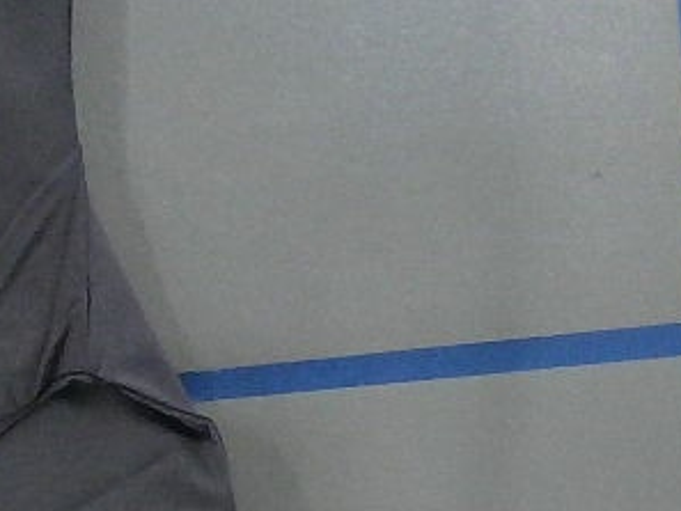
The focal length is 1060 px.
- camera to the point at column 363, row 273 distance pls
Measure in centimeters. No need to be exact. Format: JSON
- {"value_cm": 33}
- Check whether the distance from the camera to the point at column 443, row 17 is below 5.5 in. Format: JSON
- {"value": false}
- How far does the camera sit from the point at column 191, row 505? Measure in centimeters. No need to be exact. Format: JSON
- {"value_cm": 32}
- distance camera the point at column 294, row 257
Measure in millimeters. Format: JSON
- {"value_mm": 335}
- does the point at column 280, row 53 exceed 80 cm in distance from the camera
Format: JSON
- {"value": false}
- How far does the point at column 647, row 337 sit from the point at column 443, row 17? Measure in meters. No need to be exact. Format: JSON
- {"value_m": 0.12}
